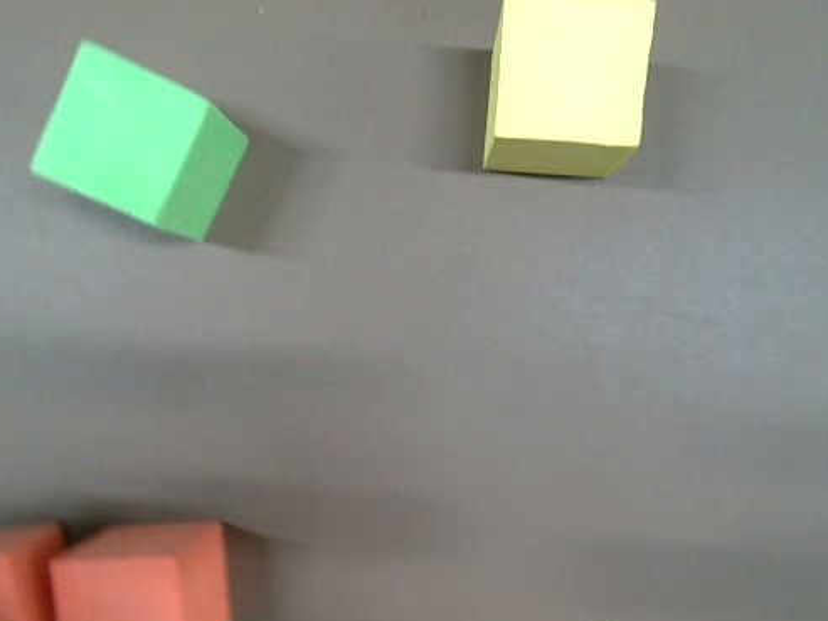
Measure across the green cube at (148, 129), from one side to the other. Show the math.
Real size ~ 5.9 cm
Edge pixels: (114, 207), (170, 81)
Size in the image = sqrt((170 - 114)**2 + (207 - 81)**2) = 138 px
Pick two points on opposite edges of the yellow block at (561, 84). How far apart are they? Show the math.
Real size ~ 6.4 cm
Edge pixels: (493, 78), (643, 92)
Size in the image = sqrt((643 - 493)**2 + (92 - 78)**2) = 151 px
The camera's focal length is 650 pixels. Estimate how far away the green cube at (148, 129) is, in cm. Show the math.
Depth = focal length * real size / size in the image = 650 * 5.9 / 138 = 27.8 cm
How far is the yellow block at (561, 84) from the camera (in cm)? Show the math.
Depth = focal length * real size / size in the image = 650 * 6.4 / 151 = 27.5 cm
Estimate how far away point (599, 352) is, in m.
0.35
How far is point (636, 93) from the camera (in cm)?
27.4
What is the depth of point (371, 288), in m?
0.34
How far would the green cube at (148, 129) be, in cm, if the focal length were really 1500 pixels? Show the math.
Depth = focal length * real size / size in the image = 1500 * 5.9 / 138 = 64.1 cm
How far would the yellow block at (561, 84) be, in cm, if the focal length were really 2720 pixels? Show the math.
Depth = focal length * real size / size in the image = 2720 * 6.4 / 151 = 115.3 cm
